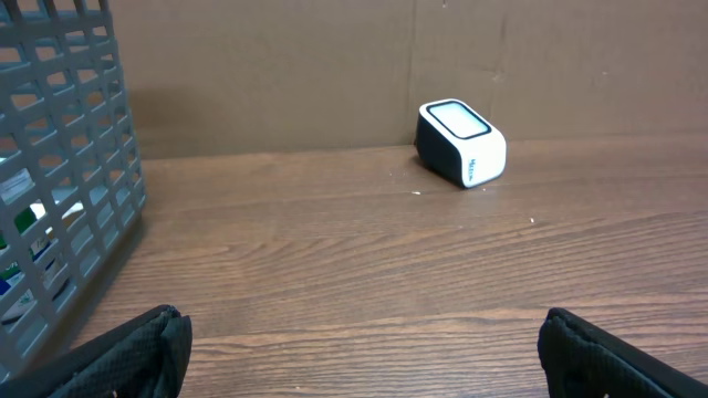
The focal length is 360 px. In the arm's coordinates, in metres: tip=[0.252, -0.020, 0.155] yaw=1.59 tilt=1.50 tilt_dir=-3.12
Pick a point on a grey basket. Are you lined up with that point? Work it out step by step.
Grey basket: at (68, 136)
Going straight down, the gripper lands: below the image
Error right in the image: about -0.206 m
Error up in the image: about 0.178 m
Image right, in the arm's axes = (cos(yaw), sin(yaw)) = (cos(1.59), sin(1.59)) = (-0.019, 1.000)
Image up, in the arm's axes = (-sin(yaw), cos(yaw)) = (-1.000, -0.019)
Move = error right * image right + error up * image up = -0.206 * (-0.019, 1.000) + 0.178 * (-1.000, -0.019) = (-0.174, -0.209) m
Goal = tip + move = (0.252, -0.020) + (-0.174, -0.209) = (0.078, -0.229) m
Length of the move = sqrt((-0.174)^2 + (-0.209)^2) = 0.272 m
Lined up (within 0.02 m)? 0.272 >= 0.02, so no
